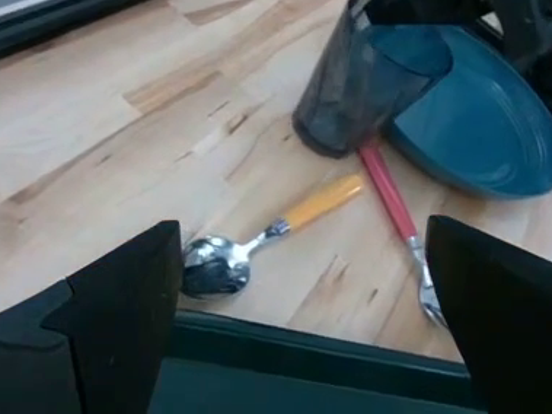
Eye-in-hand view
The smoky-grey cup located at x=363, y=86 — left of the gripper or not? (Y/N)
N
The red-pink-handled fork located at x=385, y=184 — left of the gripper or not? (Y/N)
N
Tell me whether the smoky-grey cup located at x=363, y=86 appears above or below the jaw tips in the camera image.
above
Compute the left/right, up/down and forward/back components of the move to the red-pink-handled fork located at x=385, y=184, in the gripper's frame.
right by 9.6 centimetres, down by 10.4 centimetres, forward by 27.3 centimetres
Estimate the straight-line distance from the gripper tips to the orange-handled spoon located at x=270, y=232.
22.4 centimetres
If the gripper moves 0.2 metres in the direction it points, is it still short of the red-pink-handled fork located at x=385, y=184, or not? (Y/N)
Y
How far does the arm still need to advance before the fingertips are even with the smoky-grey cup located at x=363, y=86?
24.3 centimetres
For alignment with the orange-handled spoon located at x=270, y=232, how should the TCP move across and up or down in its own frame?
left by 0.3 centimetres, down by 10.7 centimetres
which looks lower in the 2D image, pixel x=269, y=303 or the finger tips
pixel x=269, y=303
